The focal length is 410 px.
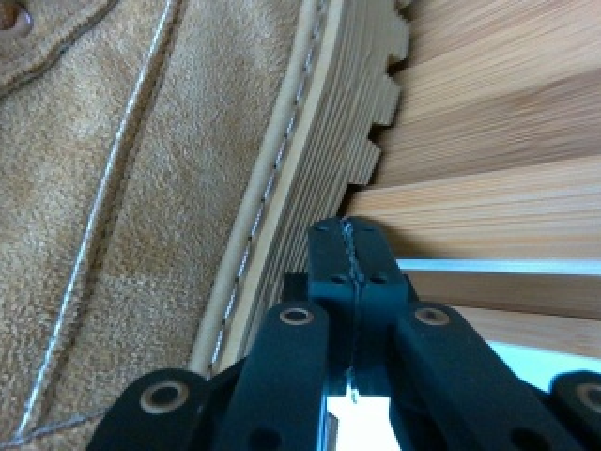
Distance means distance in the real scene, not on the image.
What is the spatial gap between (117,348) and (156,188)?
0.046 meters

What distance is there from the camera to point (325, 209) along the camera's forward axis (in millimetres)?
155

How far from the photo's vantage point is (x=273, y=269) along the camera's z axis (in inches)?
5.44

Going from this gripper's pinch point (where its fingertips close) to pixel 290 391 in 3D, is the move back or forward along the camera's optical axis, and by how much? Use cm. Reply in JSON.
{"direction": "back", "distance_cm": 5.6}

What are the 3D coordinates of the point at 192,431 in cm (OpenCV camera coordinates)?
(-1.4, 2.6, 5.1)

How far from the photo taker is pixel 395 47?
172mm

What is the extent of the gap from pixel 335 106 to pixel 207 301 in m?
0.084

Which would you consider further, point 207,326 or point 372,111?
point 372,111

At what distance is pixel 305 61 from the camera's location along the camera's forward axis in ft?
0.501

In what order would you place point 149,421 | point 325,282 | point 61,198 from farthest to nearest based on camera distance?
1. point 61,198
2. point 325,282
3. point 149,421

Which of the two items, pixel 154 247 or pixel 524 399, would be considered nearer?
pixel 524 399

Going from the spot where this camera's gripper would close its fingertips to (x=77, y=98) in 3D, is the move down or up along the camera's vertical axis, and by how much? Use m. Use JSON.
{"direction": "up", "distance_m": 0.042}

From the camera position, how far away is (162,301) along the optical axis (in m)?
0.121

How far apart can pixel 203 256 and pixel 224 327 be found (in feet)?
0.080

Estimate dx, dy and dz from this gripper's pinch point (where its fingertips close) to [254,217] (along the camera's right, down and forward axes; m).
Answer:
(-0.026, -0.009, 0.033)

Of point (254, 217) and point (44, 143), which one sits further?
point (254, 217)

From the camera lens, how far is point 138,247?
11.6 cm

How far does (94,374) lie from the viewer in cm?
10.3

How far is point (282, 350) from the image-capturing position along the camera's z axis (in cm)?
6.5

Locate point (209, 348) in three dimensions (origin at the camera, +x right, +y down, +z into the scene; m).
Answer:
(-0.029, 0.039, 0.130)

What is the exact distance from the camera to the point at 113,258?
0.110 metres

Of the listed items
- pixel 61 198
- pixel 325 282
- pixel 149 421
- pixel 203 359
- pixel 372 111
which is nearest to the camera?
pixel 149 421

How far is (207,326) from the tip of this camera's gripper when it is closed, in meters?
0.051

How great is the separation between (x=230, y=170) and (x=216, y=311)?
48 mm

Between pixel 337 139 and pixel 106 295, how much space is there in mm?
96

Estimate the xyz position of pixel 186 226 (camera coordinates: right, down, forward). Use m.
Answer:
(-0.036, 0.000, 0.128)
